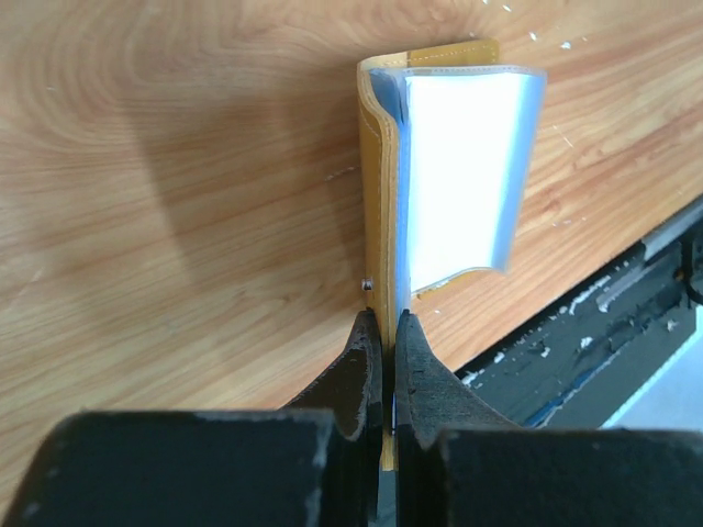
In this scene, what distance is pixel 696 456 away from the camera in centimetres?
3.0

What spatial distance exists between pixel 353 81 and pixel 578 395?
10.02 inches

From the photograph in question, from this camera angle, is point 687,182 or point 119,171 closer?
point 119,171

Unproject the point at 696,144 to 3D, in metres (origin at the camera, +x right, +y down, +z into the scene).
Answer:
(0.254, -0.088, 0.326)

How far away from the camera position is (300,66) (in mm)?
167

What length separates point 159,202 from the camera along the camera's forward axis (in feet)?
0.506

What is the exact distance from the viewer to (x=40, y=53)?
0.432ft

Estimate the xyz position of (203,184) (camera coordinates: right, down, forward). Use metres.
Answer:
(-0.048, -0.026, 0.160)

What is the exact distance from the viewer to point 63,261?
14.5cm

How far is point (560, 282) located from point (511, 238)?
3.66 inches

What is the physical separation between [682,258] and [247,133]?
1.157 ft

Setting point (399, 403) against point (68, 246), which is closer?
point (399, 403)

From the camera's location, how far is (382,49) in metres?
0.181

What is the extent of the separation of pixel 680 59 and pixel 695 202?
0.384 ft

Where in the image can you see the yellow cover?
[372,186]

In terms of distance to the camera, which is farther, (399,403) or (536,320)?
(536,320)

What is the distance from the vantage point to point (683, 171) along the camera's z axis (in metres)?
0.324

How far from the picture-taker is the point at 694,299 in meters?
0.349
